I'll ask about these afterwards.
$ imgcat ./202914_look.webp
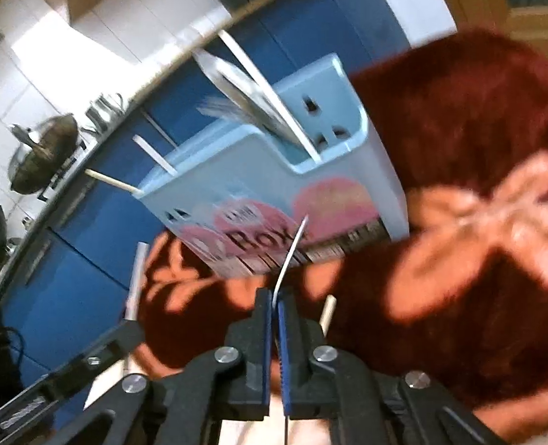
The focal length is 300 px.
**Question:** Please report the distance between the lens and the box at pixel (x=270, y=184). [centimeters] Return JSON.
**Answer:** {"value_cm": 17.9}

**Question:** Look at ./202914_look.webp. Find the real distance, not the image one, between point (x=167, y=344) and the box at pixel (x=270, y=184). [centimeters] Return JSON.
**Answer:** {"value_cm": 19.5}

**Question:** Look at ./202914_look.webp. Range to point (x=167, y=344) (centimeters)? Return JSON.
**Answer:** {"value_cm": 26.3}

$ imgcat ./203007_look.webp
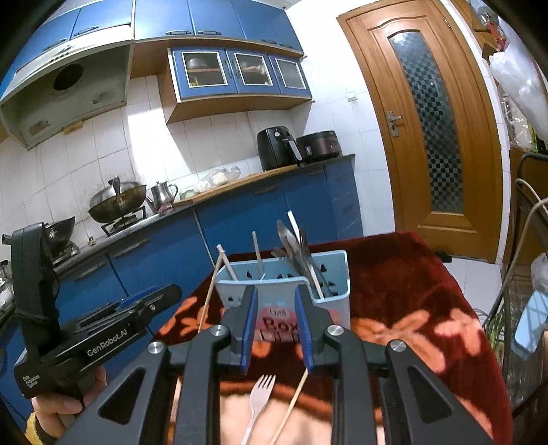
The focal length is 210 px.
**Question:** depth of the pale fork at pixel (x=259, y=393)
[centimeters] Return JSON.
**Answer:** {"value_cm": 20.2}

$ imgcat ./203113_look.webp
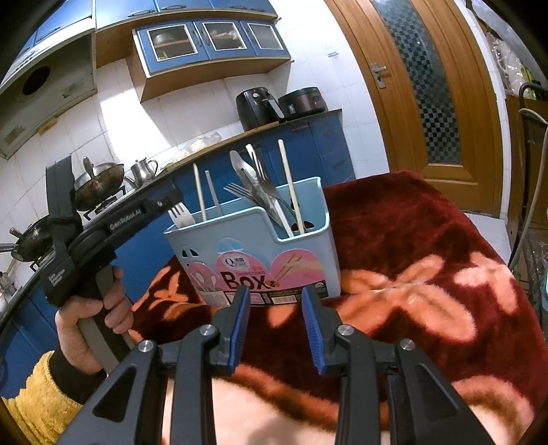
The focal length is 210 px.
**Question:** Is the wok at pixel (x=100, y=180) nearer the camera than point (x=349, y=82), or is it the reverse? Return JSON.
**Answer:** {"value": "wok at pixel (x=100, y=180)"}

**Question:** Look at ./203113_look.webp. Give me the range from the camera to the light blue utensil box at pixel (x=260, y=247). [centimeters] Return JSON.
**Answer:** {"value_cm": 19.4}

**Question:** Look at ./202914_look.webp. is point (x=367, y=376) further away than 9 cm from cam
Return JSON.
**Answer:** {"value": false}

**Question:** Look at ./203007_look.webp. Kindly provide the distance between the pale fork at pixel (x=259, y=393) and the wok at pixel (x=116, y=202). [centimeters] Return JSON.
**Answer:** {"value_cm": 83.0}

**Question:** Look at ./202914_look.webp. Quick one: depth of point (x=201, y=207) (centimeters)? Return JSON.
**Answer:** {"value_cm": 21.3}

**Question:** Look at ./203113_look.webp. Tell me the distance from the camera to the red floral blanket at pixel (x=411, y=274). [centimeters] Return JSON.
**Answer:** {"value_cm": 19.8}

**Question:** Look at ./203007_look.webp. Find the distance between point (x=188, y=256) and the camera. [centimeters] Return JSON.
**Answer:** {"value_cm": 77.0}

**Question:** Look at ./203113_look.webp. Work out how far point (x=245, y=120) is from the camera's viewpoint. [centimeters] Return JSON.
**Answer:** {"value_cm": 114.6}

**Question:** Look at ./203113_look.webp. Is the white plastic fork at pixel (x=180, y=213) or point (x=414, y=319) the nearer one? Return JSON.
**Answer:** {"value": "point (x=414, y=319)"}

